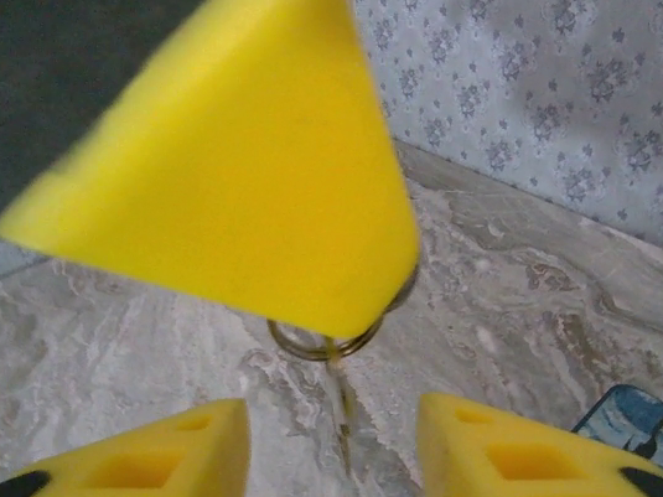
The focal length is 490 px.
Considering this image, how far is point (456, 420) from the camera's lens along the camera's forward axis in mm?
80

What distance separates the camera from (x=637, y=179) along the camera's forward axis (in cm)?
50.0

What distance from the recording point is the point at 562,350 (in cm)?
43.4

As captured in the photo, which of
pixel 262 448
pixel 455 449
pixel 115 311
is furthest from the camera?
pixel 115 311

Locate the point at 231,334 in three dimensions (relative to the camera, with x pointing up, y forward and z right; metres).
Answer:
(-0.084, 0.477, -0.099)

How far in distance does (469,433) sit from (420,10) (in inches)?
26.21

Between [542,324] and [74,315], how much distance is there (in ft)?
1.556

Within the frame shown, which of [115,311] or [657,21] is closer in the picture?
[657,21]

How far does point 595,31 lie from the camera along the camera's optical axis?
47.5cm

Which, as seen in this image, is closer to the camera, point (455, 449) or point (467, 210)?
point (455, 449)

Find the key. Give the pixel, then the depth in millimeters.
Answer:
[340,403], 407 millimeters

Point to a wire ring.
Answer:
(301,342)

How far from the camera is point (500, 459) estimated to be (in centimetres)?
7.3

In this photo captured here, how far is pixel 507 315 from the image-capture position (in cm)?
47.1

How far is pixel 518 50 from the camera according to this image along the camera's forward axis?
1.796 ft

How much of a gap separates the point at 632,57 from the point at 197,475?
544 millimetres

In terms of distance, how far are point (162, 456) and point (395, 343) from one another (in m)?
0.396

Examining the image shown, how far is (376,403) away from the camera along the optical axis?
0.404 meters

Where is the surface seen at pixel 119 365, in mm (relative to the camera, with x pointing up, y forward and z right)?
(-109, 454, -199)
